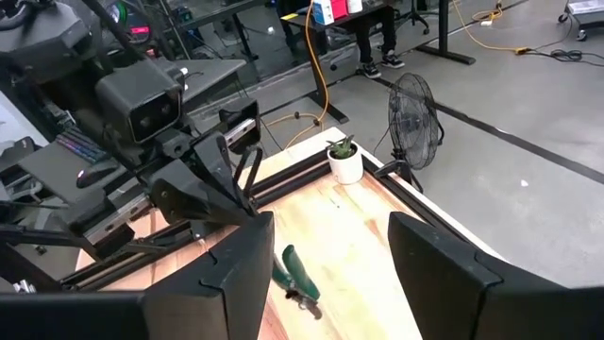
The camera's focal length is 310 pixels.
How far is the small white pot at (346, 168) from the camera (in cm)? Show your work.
True size ≈ 7.2 cm
Edge pixels: (331, 169), (361, 160)
Apparent size = √((361 − 331)² + (169 − 160)²) = 31 px
Distance from the camera = focal length × true size / apparent size = 310 × 7.2 / 31 = 72.0 cm
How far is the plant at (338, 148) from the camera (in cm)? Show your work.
True size ≈ 5.4 cm
Edge pixels: (330, 151), (353, 145)
Apparent size = √((353 − 330)² + (151 − 145)²) = 24 px
Distance from the camera = focal length × true size / apparent size = 310 × 5.4 / 24 = 69.8 cm
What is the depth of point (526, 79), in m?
2.395
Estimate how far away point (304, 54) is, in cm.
370.2
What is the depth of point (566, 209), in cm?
146.1
